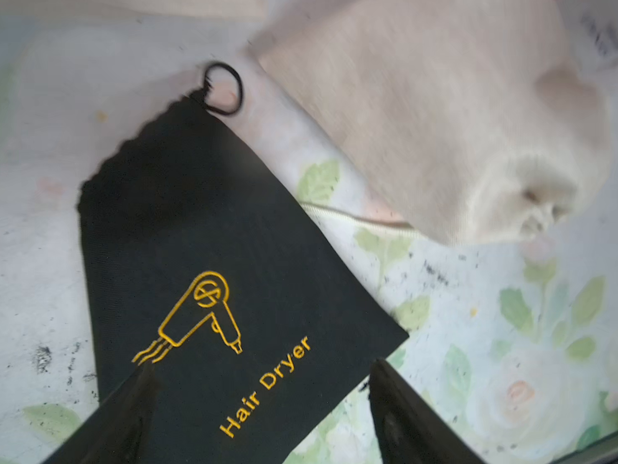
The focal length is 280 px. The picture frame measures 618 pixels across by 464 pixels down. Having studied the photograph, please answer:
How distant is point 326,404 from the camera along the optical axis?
247 mm

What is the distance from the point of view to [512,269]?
0.985 ft

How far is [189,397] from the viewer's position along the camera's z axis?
0.663ft

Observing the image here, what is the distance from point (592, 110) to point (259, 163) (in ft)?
0.679

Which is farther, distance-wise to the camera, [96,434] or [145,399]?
[145,399]

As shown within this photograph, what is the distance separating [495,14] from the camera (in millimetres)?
187

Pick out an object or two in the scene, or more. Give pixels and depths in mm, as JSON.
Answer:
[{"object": "flat black cloth drawstring pouch", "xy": [204, 245], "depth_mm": 199}]

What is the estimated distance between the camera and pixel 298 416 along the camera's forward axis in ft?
0.781

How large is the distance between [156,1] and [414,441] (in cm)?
22.0

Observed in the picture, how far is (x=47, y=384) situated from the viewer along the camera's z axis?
18.0 cm

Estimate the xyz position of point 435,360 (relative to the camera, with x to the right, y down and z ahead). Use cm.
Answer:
(11.1, 10.8, 28.2)

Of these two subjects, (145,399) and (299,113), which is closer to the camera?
(145,399)

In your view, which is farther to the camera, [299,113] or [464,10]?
[299,113]

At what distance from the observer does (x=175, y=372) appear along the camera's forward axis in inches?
7.79

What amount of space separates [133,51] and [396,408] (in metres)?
0.244

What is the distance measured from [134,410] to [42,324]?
0.173 meters

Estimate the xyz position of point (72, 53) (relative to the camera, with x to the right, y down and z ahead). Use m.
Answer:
(-0.164, -0.116, 0.168)

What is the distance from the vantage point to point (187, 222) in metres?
0.194
